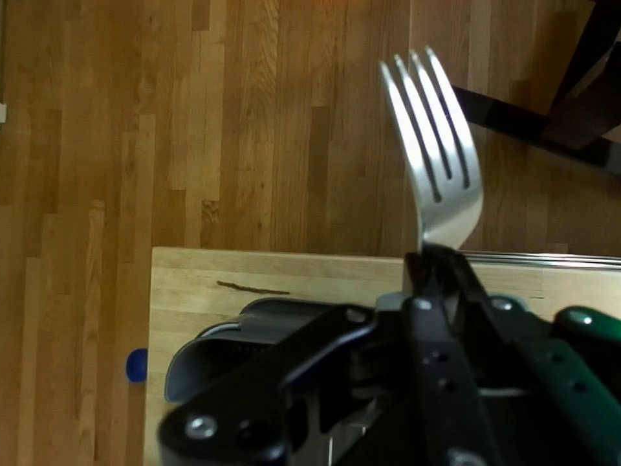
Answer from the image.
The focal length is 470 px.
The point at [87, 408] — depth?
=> About 161.1cm
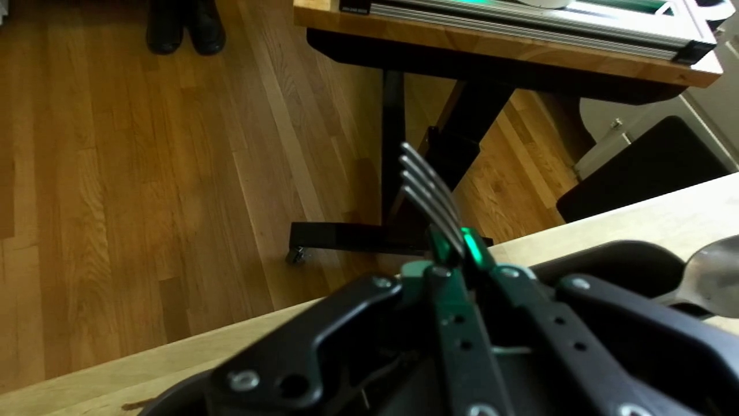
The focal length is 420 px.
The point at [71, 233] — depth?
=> About 122.5cm
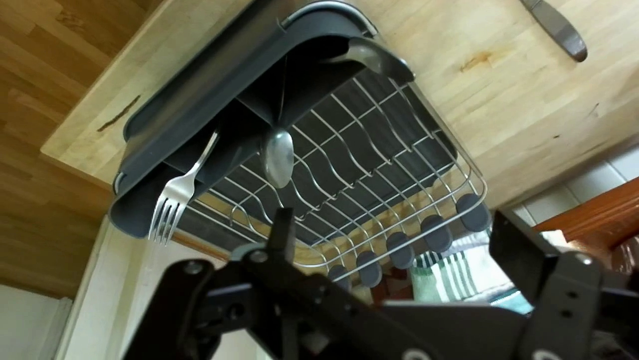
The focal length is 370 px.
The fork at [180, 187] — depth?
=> About 33.9cm
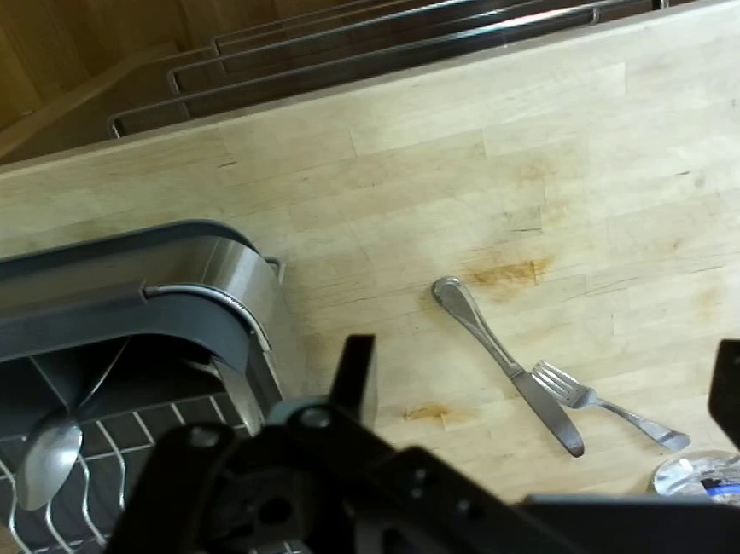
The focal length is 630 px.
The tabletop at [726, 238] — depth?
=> About 48.3cm
